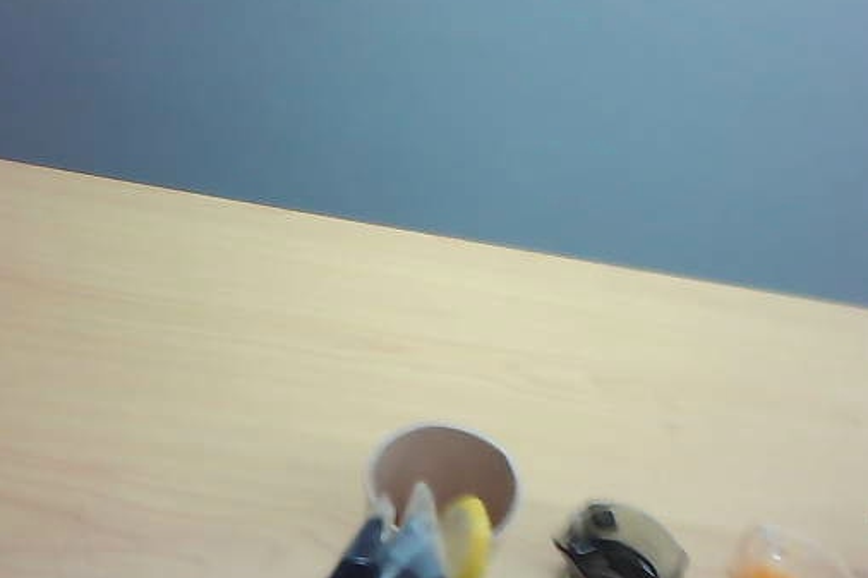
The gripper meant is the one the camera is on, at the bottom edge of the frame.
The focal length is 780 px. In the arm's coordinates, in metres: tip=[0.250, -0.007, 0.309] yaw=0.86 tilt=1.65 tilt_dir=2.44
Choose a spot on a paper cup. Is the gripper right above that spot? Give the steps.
Paper cup: at (443, 474)
Spot straight below the gripper: below the picture
Error right in the picture ≈ 0.027 m
Error up in the picture ≈ 0.237 m
Picture right, in the arm's axes = (cos(yaw), sin(yaw)) = (cos(0.86), sin(0.86)) = (0.652, 0.758)
Picture up, in the arm's axes = (-sin(yaw), cos(yaw)) = (-0.758, 0.652)
Move = error right × picture right + error up × picture up = 0.027 × (0.652, 0.758) + 0.237 × (-0.758, 0.652) = (-0.162, 0.175) m
New position = tip + move = (0.250, -0.007) + (-0.162, 0.175) = (0.088, 0.168) m
Distance to move = √((-0.162)² + 0.175²) = 0.238 m
Lined up (within 0.02 m)? 0.238 ≥ 0.02, so no
